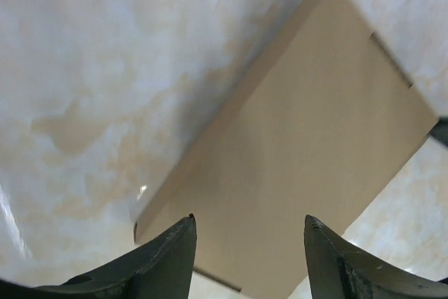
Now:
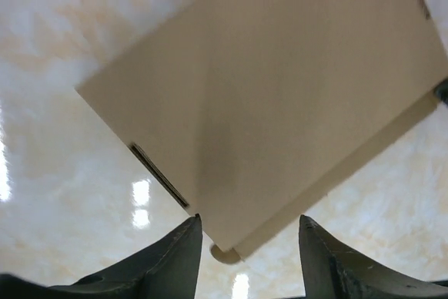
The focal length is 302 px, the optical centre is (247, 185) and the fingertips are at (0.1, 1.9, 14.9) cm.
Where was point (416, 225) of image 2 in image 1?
[425, 237]
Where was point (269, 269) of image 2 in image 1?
out of view
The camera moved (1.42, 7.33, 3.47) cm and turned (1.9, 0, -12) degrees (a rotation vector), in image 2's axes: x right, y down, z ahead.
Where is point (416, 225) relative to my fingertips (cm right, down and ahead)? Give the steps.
Same point in image 1: (425, 237)
Lens distortion: small
With the camera's turn undone = (425, 237) rotated by (-1.9, 0, 12) degrees = (411, 284)
Disparity in y = 284 - 225 = 59 px
Pixels from centre = 284 - 185 = 99 px
Depth = (focal length * move down - pixels from centre * move ahead) / disparity = (302 * 7.33 - 99 * 3.47) / 59 = (2213.66 - 343.53) / 59 = 1870.13 / 59 = 31.7 cm
Right of the camera: about 17.9 cm
Down from the camera: about 4.2 cm
Offset = (right, down, depth) - fingertips = (17.9, 4.2, 31.7) - (0.1, 1.9, 14.9) = (17.8, 2.3, 16.8) cm
Between the fingers? no
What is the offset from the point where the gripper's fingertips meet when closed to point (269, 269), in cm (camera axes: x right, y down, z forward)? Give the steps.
Same point in image 1: out of view, so can't triangulate
Depth by eye: about 27.6 cm
Right of the camera = (x - centre x) * depth / focal length = (269 - 247) * 27.6 / 302 = 2.0 cm
Down from the camera = (y - centre y) * depth / focal length = (269 - 185) * 27.6 / 302 = 7.7 cm
Offset = (right, down, depth) - fingertips = (2.0, 7.7, 27.6) - (0.1, 1.9, 14.9) = (1.9, 5.8, 12.7) cm
Between the fingers? no
